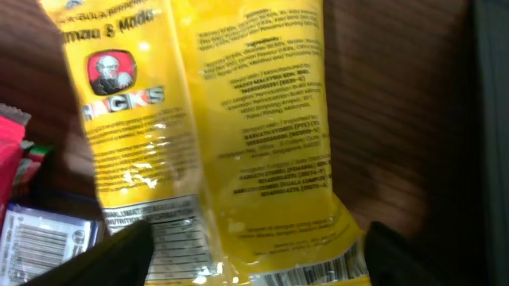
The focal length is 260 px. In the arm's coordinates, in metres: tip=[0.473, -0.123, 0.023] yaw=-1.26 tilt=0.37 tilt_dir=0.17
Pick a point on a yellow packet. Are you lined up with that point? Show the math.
Yellow packet: at (196, 71)
Going straight down, the gripper lands at: (254, 234)
Error right in the picture ≈ -0.020 m
Error up in the picture ≈ 0.058 m
Picture right, in the arm's axes = (cos(yaw), sin(yaw)) = (cos(-1.26), sin(-1.26)) = (0.306, -0.952)
Picture up, in the arm's axes = (-sin(yaw), cos(yaw)) = (0.952, 0.306)
Move = error right · picture right + error up · picture up = -0.020 · (0.306, -0.952) + 0.058 · (0.952, 0.306) = (0.049, 0.037) m
New position = tip + move = (0.473, -0.123) + (0.049, 0.037) = (0.522, -0.086) m
Distance to move = √(0.049² + 0.037²) = 0.061 m
Lined up (within 0.02 m)? 0.061 ≥ 0.02, so no
